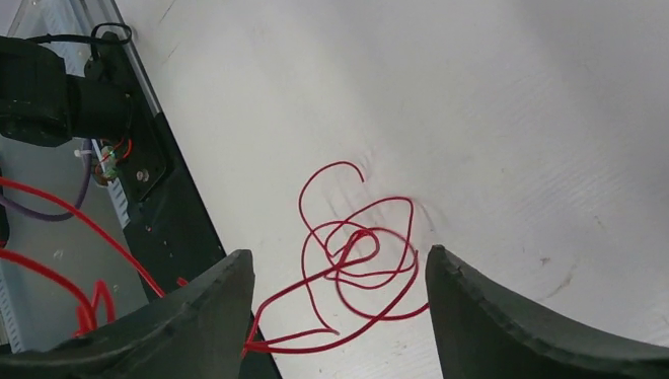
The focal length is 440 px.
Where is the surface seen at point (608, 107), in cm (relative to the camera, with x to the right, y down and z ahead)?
(15.2, -4.5, 23.9)

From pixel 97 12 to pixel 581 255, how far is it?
573mm

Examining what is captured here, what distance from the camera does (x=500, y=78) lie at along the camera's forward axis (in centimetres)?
27.2

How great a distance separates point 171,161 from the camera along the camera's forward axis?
45.4cm

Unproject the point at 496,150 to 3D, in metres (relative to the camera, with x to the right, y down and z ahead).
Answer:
(0.101, -0.024, 0.273)

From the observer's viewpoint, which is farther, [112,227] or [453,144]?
[112,227]

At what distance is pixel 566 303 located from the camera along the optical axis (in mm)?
248

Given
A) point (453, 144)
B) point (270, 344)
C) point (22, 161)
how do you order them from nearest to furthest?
point (453, 144), point (270, 344), point (22, 161)

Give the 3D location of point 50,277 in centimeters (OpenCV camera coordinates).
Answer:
(-38.4, 11.9, 59.1)

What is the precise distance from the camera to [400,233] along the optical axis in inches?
12.12

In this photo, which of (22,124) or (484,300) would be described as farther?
(22,124)

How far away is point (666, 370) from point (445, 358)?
85mm

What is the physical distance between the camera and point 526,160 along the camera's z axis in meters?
0.262

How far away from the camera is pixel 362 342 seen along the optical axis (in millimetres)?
323

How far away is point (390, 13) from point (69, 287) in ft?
1.680

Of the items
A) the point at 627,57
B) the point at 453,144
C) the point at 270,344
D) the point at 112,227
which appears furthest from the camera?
the point at 112,227

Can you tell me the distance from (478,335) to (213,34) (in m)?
0.399

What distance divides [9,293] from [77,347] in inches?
30.39

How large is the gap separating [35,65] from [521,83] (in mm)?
423

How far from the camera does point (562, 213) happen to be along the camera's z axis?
0.251 metres

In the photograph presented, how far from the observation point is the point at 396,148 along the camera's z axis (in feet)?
1.019

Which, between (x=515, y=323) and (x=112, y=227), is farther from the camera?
(x=112, y=227)

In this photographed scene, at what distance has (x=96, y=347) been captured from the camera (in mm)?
70
